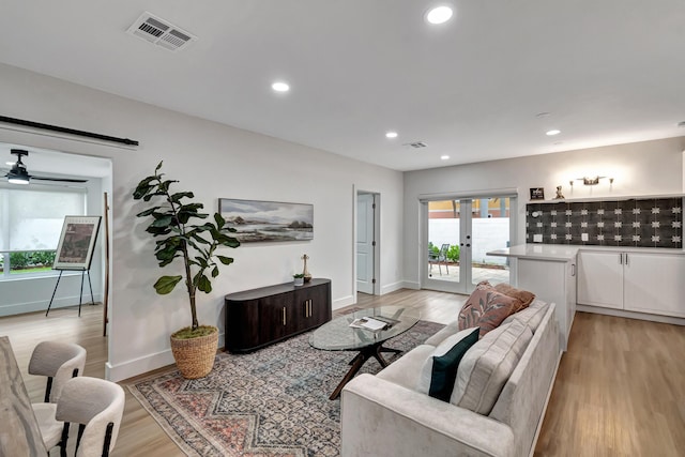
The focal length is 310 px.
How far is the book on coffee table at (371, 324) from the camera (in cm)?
300.8
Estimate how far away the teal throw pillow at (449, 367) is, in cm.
146.0
